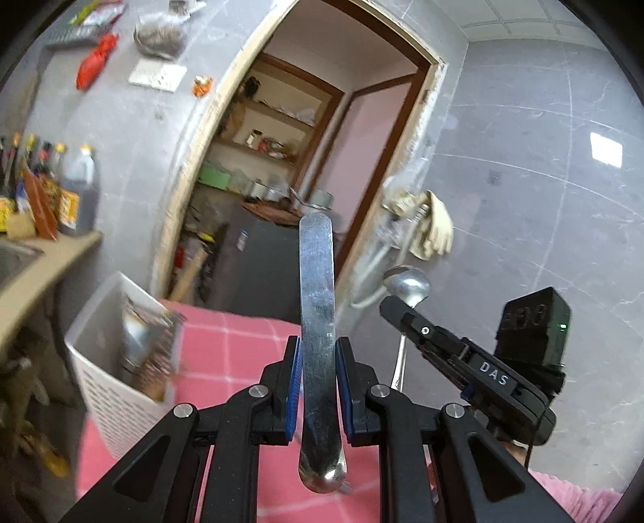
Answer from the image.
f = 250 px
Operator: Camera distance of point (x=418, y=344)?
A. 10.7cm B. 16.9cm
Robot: B. 16.9cm
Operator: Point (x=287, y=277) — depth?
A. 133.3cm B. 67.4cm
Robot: A. 133.3cm
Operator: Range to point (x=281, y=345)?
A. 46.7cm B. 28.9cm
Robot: A. 46.7cm
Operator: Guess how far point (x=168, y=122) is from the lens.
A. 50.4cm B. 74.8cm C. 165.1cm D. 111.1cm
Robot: A. 50.4cm
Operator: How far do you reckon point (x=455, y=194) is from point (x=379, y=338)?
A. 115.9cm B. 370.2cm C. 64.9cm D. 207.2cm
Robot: C. 64.9cm
